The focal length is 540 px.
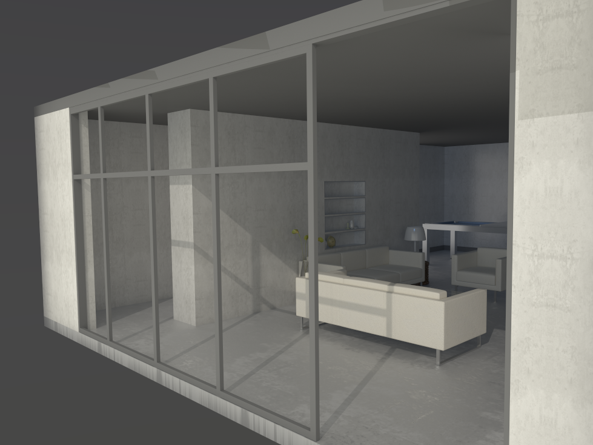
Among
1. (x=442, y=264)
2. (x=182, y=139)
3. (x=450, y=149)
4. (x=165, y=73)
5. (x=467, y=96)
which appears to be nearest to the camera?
(x=165, y=73)

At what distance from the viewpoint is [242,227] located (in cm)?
669

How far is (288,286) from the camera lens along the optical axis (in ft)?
23.8

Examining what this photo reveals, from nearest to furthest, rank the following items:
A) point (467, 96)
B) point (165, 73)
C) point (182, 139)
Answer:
point (165, 73), point (467, 96), point (182, 139)

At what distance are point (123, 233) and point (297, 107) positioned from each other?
3.06 meters

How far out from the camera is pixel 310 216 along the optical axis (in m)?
3.32

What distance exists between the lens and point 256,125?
6.77 m

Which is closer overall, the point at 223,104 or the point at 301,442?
the point at 301,442

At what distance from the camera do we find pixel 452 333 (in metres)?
4.82

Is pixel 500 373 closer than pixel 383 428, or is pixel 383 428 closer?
pixel 383 428

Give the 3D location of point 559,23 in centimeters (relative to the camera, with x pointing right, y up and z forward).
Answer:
(108, 82, 221)

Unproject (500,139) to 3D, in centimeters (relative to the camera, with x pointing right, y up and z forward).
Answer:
(419, 170, 1101)

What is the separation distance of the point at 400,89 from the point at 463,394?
272cm

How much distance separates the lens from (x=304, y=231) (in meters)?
7.45

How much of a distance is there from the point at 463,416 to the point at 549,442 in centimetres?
146

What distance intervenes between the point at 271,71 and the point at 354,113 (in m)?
2.71

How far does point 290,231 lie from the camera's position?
23.8 feet

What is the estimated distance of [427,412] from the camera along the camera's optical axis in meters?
3.82

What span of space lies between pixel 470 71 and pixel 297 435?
3.00m

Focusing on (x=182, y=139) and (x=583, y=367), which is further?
(x=182, y=139)

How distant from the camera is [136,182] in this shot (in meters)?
7.44

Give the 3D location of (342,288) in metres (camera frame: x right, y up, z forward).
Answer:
(0.48, -0.68, 5.54)

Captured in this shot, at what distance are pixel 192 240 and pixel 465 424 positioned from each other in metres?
3.68
